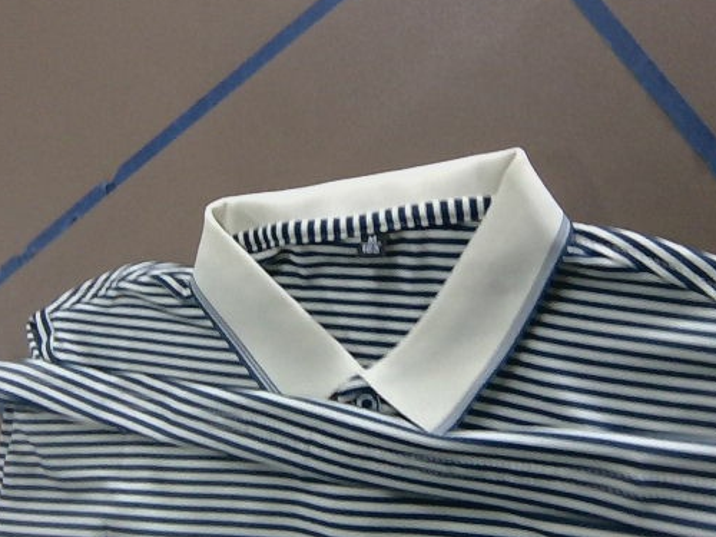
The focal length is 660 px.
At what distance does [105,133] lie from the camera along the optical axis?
0.398 meters

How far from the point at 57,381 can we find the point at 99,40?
0.209 meters

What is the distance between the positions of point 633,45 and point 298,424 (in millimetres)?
231

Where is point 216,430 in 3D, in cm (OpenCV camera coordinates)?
(-7.0, 8.1, 33.3)

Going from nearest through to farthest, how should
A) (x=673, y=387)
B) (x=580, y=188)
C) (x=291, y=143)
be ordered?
(x=673, y=387)
(x=580, y=188)
(x=291, y=143)

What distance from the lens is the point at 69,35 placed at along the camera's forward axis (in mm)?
419

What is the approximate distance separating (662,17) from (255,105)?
0.205 metres

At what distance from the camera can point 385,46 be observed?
337 mm

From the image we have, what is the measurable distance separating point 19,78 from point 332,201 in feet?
0.823

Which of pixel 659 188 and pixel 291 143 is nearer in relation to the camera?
pixel 659 188

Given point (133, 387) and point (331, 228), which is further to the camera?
point (133, 387)

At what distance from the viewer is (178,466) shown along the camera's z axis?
34.5 centimetres

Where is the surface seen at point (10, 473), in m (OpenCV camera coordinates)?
(-0.196, 0.116, 0.378)

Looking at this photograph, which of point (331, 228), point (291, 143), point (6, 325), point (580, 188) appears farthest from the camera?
point (6, 325)

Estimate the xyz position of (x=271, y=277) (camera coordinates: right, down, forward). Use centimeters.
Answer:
(-4.4, 0.4, 33.7)

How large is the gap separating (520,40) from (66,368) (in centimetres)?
29.4

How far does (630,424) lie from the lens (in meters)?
0.271

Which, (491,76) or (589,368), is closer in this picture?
(589,368)

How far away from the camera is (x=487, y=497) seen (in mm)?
288

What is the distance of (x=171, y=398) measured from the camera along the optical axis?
347 millimetres

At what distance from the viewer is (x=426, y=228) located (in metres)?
0.312

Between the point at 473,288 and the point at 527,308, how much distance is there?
0.082 feet

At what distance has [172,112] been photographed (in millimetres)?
381
